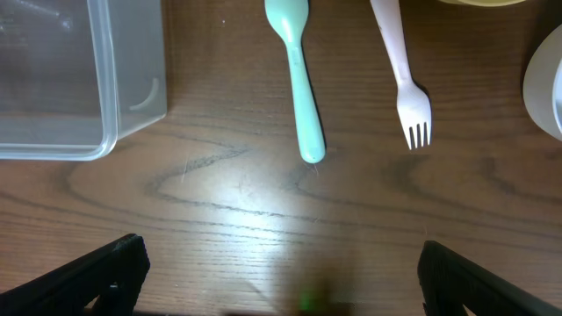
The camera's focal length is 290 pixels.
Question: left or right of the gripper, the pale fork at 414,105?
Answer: I'd say right.

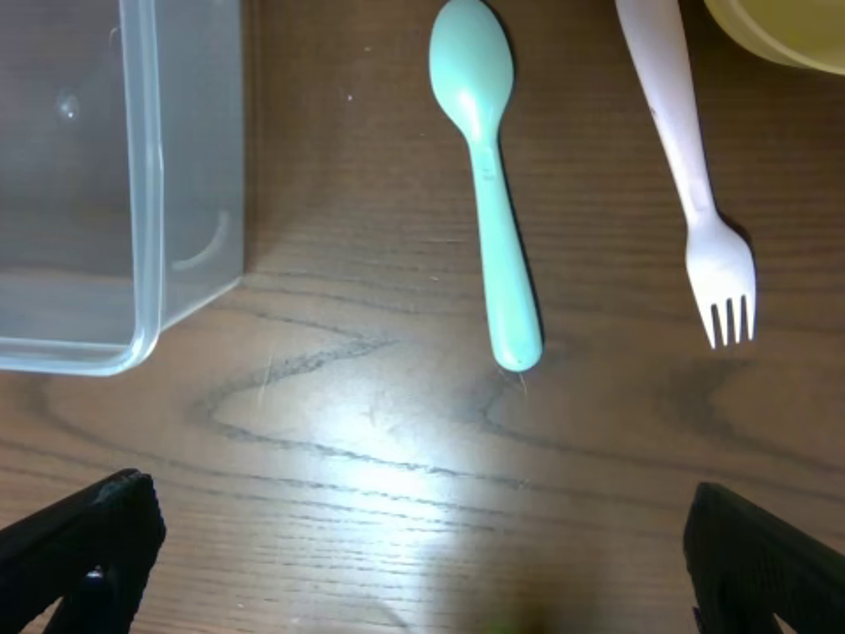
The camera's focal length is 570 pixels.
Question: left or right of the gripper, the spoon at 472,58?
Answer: I'd say right.

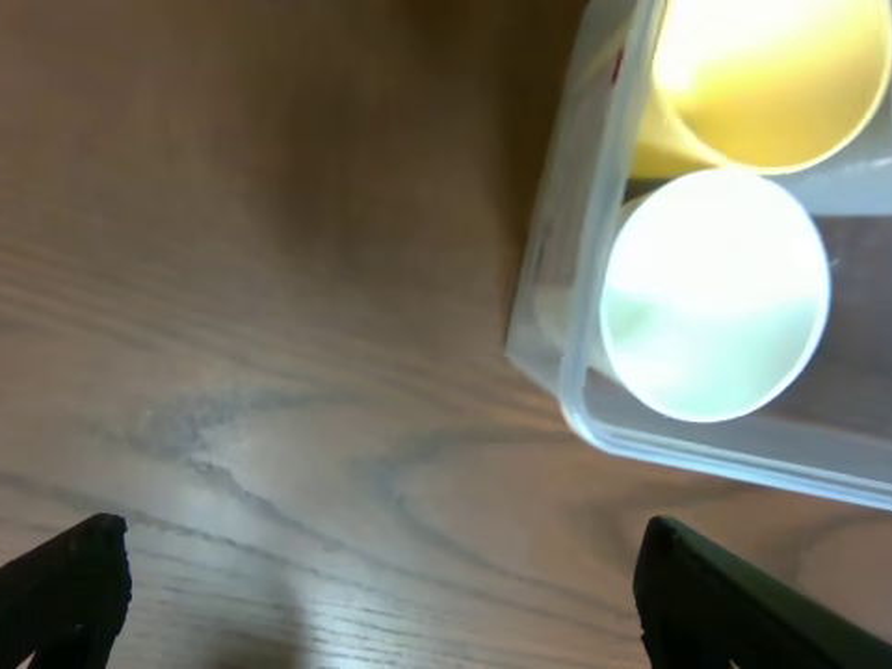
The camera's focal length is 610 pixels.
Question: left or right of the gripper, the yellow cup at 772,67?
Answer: I'd say right.

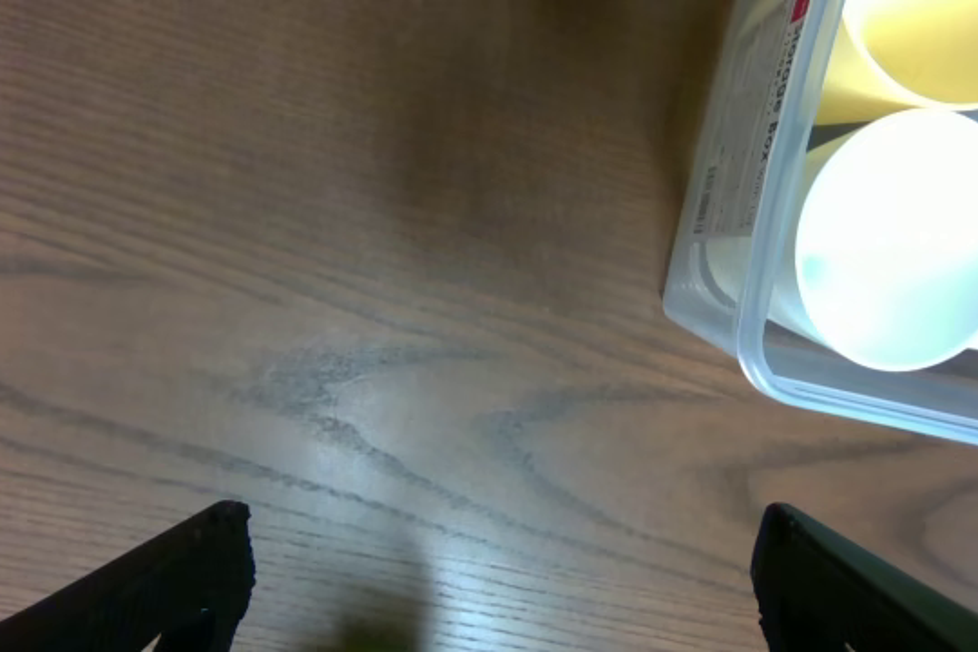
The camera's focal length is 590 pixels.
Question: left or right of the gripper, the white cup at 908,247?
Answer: I'd say right.

